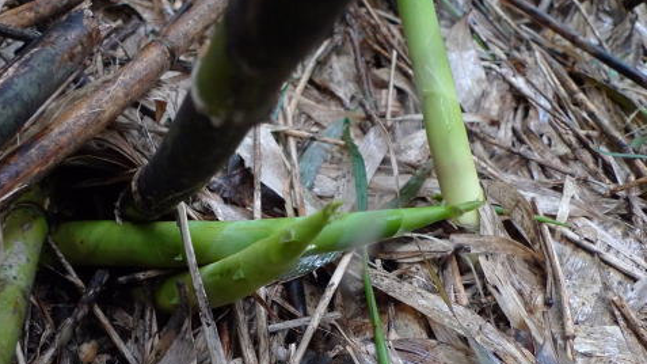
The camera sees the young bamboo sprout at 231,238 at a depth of 412 millimeters.
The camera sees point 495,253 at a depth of 486 millimeters.
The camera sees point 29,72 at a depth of 393 millimeters.
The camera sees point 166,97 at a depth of 506 millimeters.
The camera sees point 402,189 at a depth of 520 millimeters.
